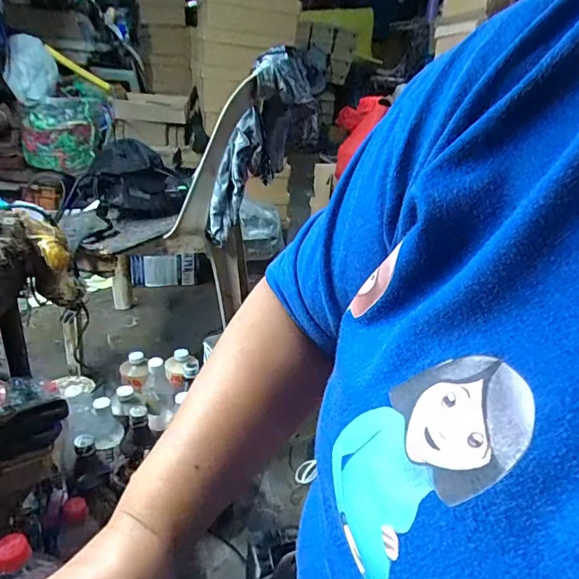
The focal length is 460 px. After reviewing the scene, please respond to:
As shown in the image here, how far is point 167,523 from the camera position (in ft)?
0.851

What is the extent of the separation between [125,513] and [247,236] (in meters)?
1.474

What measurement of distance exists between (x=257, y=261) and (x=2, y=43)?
1.071 m

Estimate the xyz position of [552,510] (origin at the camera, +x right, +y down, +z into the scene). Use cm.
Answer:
(7.2, 6.0, 12.6)

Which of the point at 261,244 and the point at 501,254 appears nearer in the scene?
the point at 501,254

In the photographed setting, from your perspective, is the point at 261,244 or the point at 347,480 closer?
the point at 347,480

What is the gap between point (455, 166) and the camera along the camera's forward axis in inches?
7.03

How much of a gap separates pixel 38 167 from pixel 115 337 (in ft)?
2.662

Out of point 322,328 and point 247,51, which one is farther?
point 247,51

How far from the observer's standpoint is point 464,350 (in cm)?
16.1

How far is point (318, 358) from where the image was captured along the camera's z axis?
1.078ft

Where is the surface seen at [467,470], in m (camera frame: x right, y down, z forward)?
(0.053, 0.054, 0.139)

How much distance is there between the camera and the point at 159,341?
1.337 metres

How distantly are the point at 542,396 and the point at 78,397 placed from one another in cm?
85.5

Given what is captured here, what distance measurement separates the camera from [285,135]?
103.7 centimetres

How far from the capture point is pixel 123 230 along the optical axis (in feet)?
3.195

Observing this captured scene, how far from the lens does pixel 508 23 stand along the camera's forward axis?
0.192 meters

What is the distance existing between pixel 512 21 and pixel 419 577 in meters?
0.209

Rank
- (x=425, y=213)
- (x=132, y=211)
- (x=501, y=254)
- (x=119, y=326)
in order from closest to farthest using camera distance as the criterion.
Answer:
(x=501, y=254) < (x=425, y=213) < (x=132, y=211) < (x=119, y=326)

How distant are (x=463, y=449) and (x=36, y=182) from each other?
188.4cm

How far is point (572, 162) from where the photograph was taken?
149 millimetres

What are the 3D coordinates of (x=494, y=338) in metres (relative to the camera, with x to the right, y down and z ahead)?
(0.070, 0.017, 0.157)

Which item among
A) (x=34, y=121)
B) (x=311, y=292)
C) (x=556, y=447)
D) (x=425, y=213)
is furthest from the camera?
(x=34, y=121)
